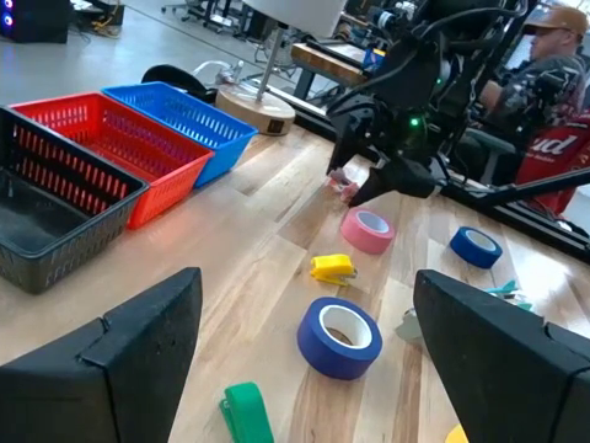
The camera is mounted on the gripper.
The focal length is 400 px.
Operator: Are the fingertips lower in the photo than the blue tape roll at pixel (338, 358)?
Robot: no
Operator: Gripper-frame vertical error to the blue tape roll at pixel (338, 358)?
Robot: 132 mm down
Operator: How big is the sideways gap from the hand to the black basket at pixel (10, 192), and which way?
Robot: 238 mm left
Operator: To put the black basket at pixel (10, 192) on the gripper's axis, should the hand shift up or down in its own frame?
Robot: down
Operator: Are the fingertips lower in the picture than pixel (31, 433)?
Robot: no
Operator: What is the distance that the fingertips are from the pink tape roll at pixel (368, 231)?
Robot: 358 mm
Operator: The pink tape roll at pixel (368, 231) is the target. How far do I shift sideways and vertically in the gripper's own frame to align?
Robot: 95 mm right, 107 mm down
